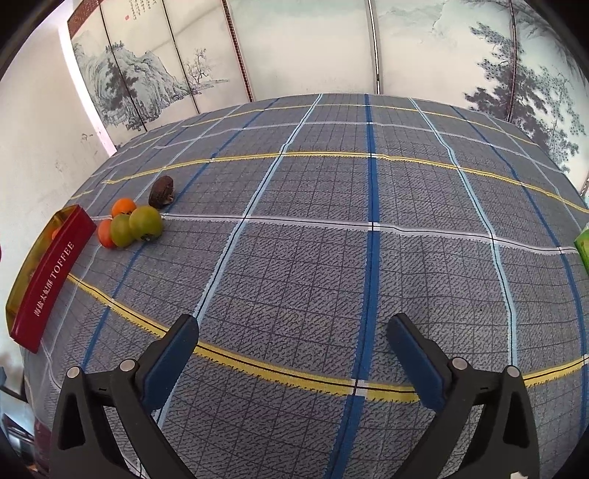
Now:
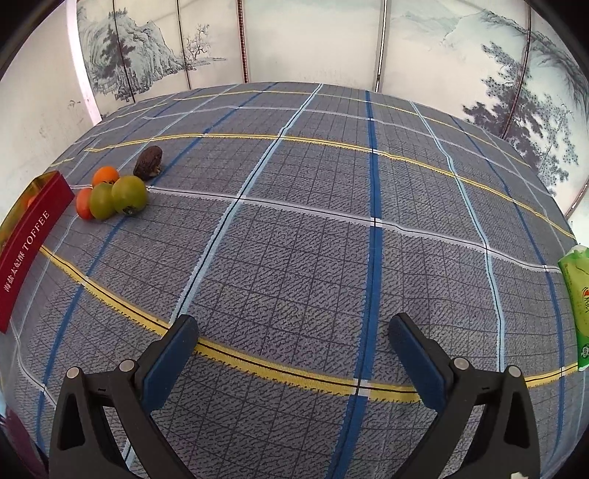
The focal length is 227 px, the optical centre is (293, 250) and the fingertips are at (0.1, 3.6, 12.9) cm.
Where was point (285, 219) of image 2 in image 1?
[286, 233]
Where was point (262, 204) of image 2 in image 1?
[265, 221]
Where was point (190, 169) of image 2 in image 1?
[200, 195]
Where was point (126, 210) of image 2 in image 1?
[144, 237]
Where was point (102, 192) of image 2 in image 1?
[121, 222]
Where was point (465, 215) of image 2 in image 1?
[469, 206]
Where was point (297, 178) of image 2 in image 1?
[298, 192]
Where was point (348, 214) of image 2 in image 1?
[346, 222]
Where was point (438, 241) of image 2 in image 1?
[438, 237]
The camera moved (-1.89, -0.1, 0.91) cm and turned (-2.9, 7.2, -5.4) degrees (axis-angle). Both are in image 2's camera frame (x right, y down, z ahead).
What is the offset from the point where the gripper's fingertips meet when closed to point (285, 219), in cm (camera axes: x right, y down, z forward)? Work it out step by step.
Same point in image 1: (286, 233)
Lens distortion: small
Corrected for the turn = (286, 233) rotated by (2.9, -7.2, 5.4) degrees = (259, 219)
Shift in x = 259 − 285 = -26 px
Pixels from centre = 259 − 293 = -34 px
Depth = (focal length × move right − pixels from centre × move ahead) / shift = (227 × (-1.89) − (-34) × 0.91) / (-26) = (-429.03 − (-30.94)) / (-26) = -398.09 / (-26) = 15.3 cm
Right of the camera = (x − centre x) × depth / focal length = (285 − 293) × 15.3 / 227 = -0.5 cm
Down from the camera = (y − centre y) × depth / focal length = (219 − 250) × 15.3 / 227 = -2.1 cm
Offset = (right, down, depth) − fingertips = (-0.5, -2.1, 15.3) − (0.1, 3.6, 12.9) = (-0.6, -5.7, 2.4) cm
Would closing now pinch that exact spot? no
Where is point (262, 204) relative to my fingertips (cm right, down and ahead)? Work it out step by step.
Same point in image 1: (265, 221)
Lens distortion: small
Corrected for the turn = (265, 221) rotated by (2.9, -7.2, 5.4) degrees = (239, 204)
Shift in x = 239 − 262 = -23 px
Pixels from centre = 239 − 293 = -54 px
Depth = (focal length × move right − pixels from centre × move ahead) / shift = (227 × (-1.89) − (-54) × 0.91) / (-23) = (-429.03 − (-49.14)) / (-23) = -379.89 / (-23) = 16.5 cm
Right of the camera = (x − centre x) × depth / focal length = (262 − 293) × 16.5 / 227 = -2.3 cm
Down from the camera = (y − centre y) × depth / focal length = (204 − 250) × 16.5 / 227 = -3.3 cm
Offset = (right, down, depth) − fingertips = (-2.3, -3.3, 16.5) − (0.1, 3.6, 12.9) = (-2.4, -6.9, 3.6) cm
Would closing now pinch that exact spot? no
